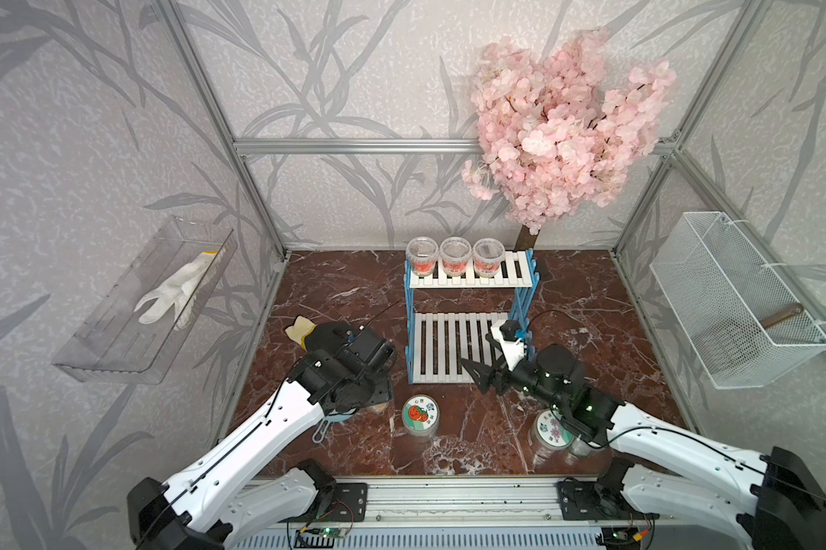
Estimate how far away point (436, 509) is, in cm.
74.6
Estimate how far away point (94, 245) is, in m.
0.60
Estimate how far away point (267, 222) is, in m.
1.14
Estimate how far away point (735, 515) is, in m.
0.48
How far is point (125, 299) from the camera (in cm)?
65.1
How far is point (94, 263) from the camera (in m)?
0.60
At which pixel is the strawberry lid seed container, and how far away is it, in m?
(420, 415), 0.789 m
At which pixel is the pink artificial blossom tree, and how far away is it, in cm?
(552, 136), 65.0 cm
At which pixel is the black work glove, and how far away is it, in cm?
(301, 328), 102.0 cm
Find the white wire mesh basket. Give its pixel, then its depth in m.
(736, 327), 0.731 m
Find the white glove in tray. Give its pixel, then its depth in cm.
(179, 289), 64.8 cm
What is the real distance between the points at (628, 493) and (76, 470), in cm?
91.3
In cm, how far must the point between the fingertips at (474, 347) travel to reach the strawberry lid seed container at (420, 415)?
19.9
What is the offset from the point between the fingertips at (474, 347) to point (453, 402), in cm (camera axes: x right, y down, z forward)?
-3.5, 16.8, 14.6
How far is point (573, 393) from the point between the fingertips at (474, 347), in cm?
22.9
